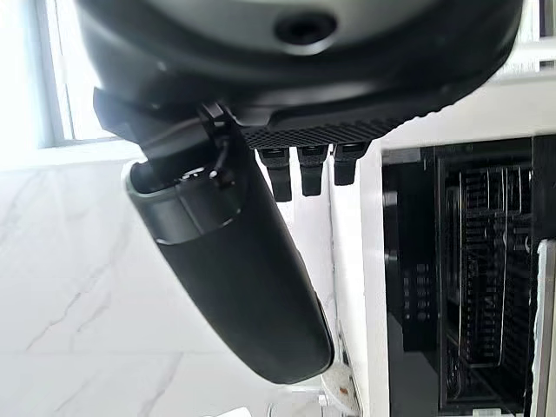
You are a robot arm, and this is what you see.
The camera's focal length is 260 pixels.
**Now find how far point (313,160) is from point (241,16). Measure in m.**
Somewhere around 0.101 meters.

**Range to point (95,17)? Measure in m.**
Around 0.040 meters.

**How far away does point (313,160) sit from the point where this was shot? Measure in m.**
It's 0.138 meters away.

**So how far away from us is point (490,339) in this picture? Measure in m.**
Estimated at 0.457 meters.

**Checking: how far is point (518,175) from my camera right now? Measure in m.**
Around 0.412 meters.

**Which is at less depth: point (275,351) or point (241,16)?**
Point (241,16) is in front.

